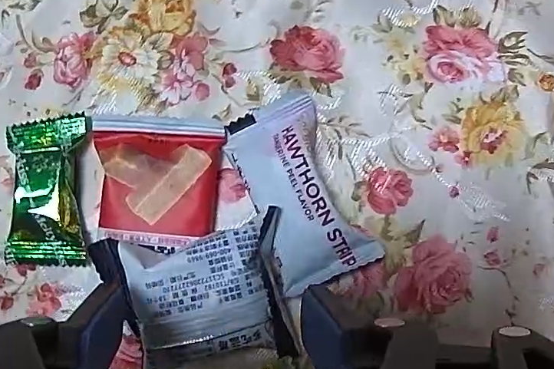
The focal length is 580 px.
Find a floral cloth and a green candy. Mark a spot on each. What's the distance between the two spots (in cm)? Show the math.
Floral cloth: pixel (544, 29), depth ~ 18.0 cm
Green candy: pixel (45, 227), depth ~ 20.0 cm
Difference across the image ~ 19.5 cm
Depth difference = 20.0 - 18.0 = 2.0 cm
Distance = sqrt(difference across the image**2 + depth difference**2) = sqrt(19.5**2 + 2.0**2) = 19.6 cm
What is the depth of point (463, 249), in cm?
17.6
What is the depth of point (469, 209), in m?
0.177
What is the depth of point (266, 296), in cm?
17.1
